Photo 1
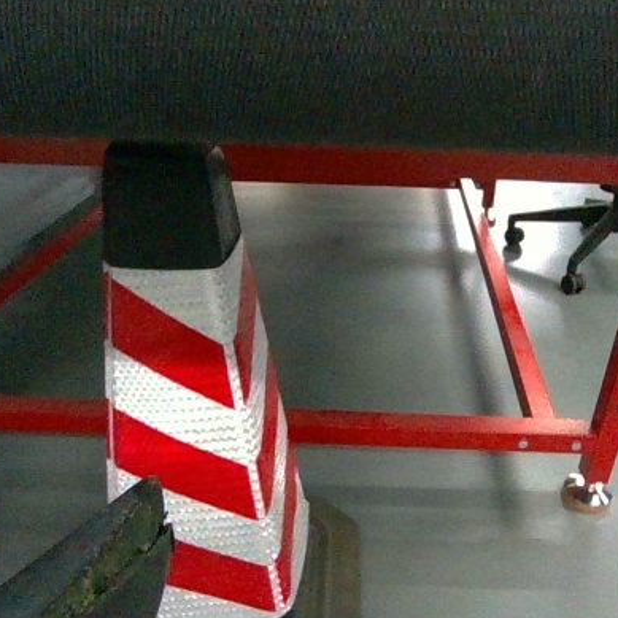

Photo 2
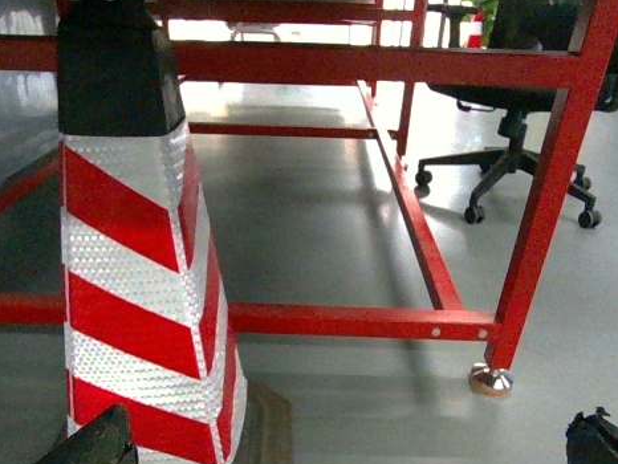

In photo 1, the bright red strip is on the left.
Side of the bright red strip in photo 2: left.
